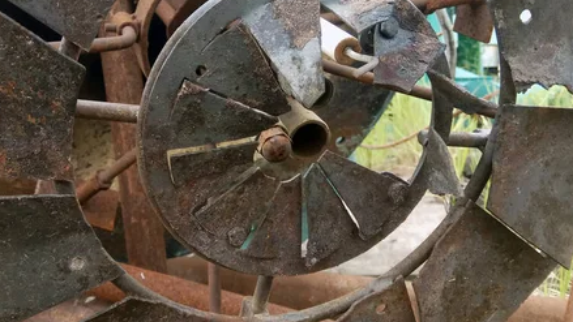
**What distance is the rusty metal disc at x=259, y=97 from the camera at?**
1.063 metres.

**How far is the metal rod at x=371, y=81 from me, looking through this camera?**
1.203 metres.

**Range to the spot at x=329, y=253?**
1.155 metres.

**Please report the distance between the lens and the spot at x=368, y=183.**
1.149 metres.

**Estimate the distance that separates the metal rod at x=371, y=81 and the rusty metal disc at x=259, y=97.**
0.188 metres.

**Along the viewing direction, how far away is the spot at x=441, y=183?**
1.169 metres.

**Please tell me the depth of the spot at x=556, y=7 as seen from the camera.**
1.120 metres.

